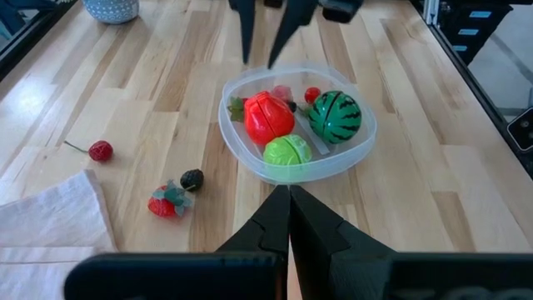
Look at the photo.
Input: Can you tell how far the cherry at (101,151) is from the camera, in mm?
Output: Roughly 314 mm.
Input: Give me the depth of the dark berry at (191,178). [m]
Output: Roughly 0.290 m from the viewpoint.
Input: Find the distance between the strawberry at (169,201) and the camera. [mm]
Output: Around 272 mm.
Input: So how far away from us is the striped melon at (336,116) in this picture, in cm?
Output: Estimated at 29.6 cm.
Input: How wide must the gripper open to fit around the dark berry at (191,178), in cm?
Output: I'd say 2.5 cm.
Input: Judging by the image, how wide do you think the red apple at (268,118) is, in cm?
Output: I'd estimate 5.5 cm.
